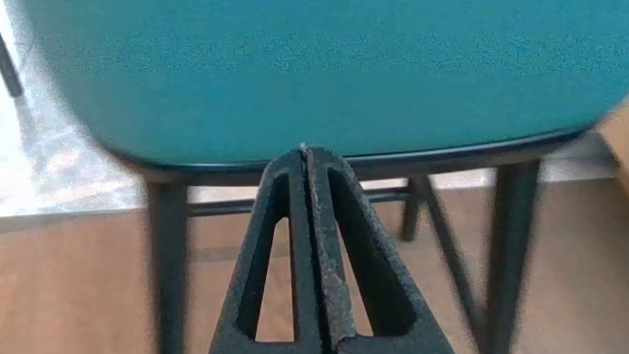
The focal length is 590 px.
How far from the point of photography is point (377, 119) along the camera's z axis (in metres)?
0.305

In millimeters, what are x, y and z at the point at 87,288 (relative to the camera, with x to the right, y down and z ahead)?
(-366, 179, 908)

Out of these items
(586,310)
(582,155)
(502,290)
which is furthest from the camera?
(582,155)

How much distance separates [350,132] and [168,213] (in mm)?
169

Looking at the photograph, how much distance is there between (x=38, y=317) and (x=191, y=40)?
77.4 cm

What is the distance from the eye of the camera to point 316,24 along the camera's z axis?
246 millimetres

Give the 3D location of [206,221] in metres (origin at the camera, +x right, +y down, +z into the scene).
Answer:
(-0.192, 0.080, 1.020)

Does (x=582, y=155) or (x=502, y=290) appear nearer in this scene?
(x=502, y=290)

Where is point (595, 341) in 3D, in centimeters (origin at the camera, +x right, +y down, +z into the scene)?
(40.6, 24.0, 88.5)

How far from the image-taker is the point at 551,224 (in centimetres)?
103.9

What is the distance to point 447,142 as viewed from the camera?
0.333 m

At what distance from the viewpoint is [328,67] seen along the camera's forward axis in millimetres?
268

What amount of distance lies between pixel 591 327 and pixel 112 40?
2.845ft

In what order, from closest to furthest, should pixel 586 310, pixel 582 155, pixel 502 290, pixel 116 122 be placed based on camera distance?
pixel 116 122 → pixel 502 290 → pixel 586 310 → pixel 582 155

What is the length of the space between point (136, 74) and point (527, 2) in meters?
0.174

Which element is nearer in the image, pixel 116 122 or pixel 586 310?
pixel 116 122

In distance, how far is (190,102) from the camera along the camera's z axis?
28.0 centimetres

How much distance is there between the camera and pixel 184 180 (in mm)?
342

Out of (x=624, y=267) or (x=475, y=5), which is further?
(x=624, y=267)

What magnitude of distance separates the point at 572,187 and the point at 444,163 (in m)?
0.844

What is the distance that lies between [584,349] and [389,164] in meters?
0.688

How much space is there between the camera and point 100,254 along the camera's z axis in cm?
95.6

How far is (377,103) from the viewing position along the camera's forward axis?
293 millimetres
